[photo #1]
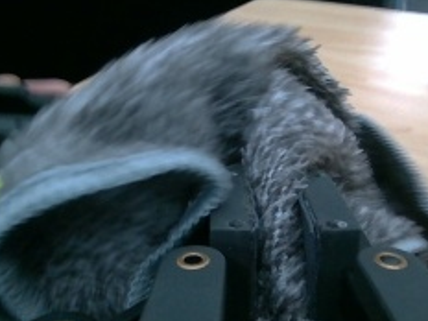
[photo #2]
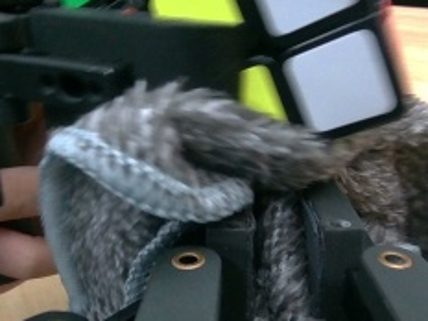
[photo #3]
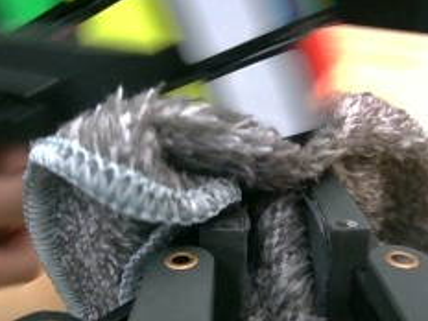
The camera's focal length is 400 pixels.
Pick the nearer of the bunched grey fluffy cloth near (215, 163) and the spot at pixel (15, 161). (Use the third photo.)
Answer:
The bunched grey fluffy cloth near (215, 163)
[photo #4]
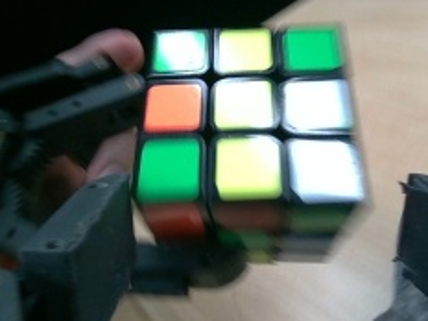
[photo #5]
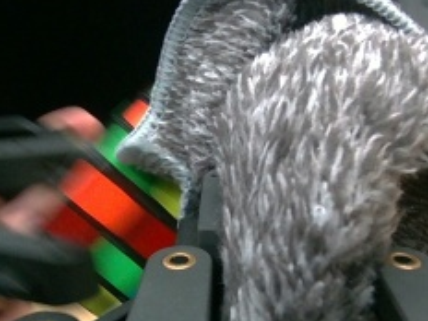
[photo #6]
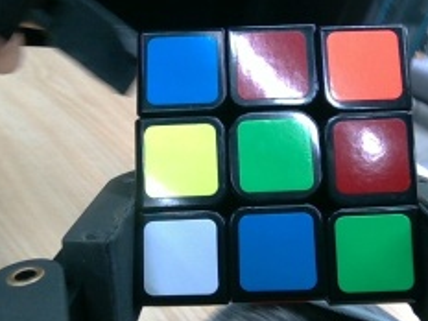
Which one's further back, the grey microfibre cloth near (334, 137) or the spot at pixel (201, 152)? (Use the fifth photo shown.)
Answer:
The spot at pixel (201, 152)
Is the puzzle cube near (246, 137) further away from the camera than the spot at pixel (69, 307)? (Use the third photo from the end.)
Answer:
Yes
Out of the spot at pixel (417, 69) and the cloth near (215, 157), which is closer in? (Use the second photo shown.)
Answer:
The cloth near (215, 157)
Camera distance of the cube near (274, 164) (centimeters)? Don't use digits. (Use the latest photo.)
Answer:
Eight centimetres
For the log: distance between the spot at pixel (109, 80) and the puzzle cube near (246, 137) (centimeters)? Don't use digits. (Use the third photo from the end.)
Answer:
Eight centimetres
